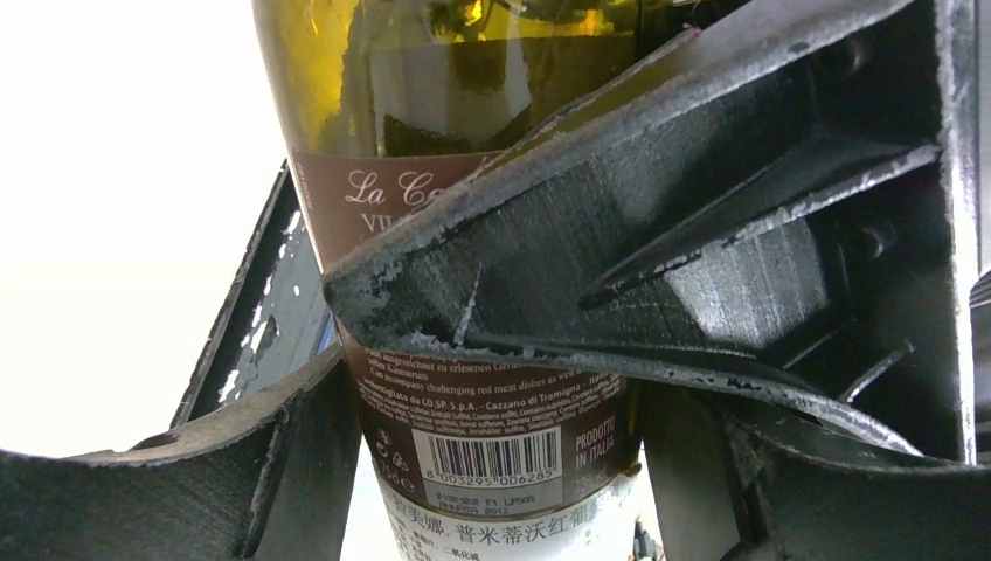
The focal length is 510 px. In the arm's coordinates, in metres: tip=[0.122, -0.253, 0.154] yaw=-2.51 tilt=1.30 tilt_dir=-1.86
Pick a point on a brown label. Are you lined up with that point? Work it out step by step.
Brown label: pixel (500, 438)
Spot straight below the gripper: (135, 296)
Gap right in the image: about -0.056 m (measured parallel to the ground, though from here the point appears right of the landing spot)
Gap up in the image: about 0.005 m (measured parallel to the ground, though from here the point appears below the landing spot)
Image right, in the arm's axes = (cos(yaw), sin(yaw)) = (cos(-2.51), sin(-2.51)) = (-0.807, -0.590)
Image up, in the arm's axes = (-sin(yaw), cos(yaw)) = (0.590, -0.807)
Move = gap right * image right + gap up * image up = -0.056 * (-0.807, -0.590) + 0.005 * (0.590, -0.807) = (0.048, 0.029) m
New position = tip + move = (0.122, -0.253) + (0.048, 0.029) = (0.170, -0.224) m
Distance to move = sqrt(0.048^2 + 0.029^2) = 0.056 m
Lined up (within 0.02 m)? 0.056 >= 0.02, so no
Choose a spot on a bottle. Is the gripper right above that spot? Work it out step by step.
Bottle: pixel (417, 82)
Spot straight below the gripper: (135, 296)
Gap right in the image: about -0.067 m (measured parallel to the ground, though from here the point appears right of the landing spot)
Gap up in the image: about 0.064 m
Image right, in the arm's axes = (cos(yaw), sin(yaw)) = (cos(-2.51), sin(-2.51)) = (-0.807, -0.590)
Image up, in the arm's axes = (-sin(yaw), cos(yaw)) = (0.590, -0.807)
Move = gap right * image right + gap up * image up = -0.067 * (-0.807, -0.590) + 0.064 * (0.590, -0.807) = (0.092, -0.012) m
New position = tip + move = (0.122, -0.253) + (0.092, -0.012) = (0.214, -0.265) m
Distance to move = sqrt(0.092^2 + (-0.012)^2) = 0.093 m
Lined up (within 0.02 m)? 0.093 >= 0.02, so no
